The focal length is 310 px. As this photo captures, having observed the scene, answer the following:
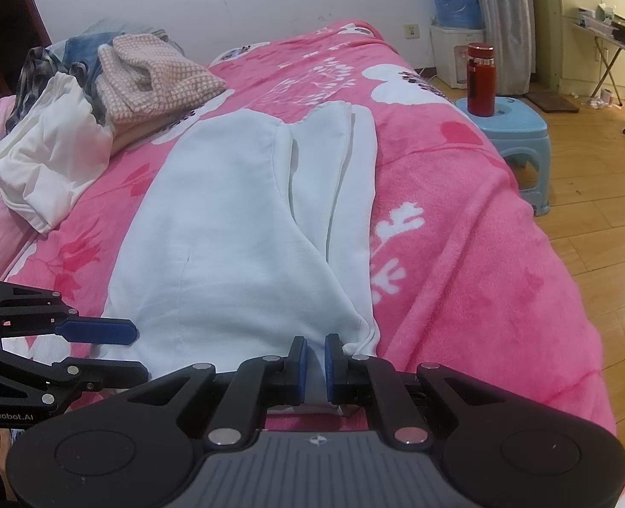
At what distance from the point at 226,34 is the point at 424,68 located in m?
1.209

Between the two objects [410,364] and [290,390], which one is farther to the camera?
[410,364]

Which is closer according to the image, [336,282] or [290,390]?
[290,390]

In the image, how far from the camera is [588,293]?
22.37 inches

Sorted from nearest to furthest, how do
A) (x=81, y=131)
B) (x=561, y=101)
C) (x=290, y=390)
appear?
1. (x=290, y=390)
2. (x=81, y=131)
3. (x=561, y=101)

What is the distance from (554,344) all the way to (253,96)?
1.712 feet

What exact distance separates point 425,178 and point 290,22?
1826 millimetres

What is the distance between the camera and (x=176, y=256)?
0.675 ft

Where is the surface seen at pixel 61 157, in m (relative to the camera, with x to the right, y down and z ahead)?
(-0.445, -0.178, 0.418)

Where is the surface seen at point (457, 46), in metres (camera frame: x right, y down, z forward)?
(0.767, -1.126, 1.325)

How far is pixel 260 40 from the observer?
1.582 meters

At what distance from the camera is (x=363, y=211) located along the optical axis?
20.2 cm

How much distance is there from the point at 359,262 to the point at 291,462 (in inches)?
5.33

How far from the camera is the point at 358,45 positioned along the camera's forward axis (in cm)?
56.2

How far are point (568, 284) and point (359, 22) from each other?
104.8cm

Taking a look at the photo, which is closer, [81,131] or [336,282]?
[336,282]

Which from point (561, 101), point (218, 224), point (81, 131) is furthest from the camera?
point (561, 101)

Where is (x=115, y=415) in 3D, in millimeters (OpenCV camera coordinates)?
(-45, 36, 55)

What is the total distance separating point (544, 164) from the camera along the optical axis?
681 mm

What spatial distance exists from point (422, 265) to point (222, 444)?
0.144 m

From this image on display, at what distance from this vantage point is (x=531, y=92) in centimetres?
127.2

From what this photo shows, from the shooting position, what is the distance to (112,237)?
12.44 inches

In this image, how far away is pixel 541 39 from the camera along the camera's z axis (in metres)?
1.131
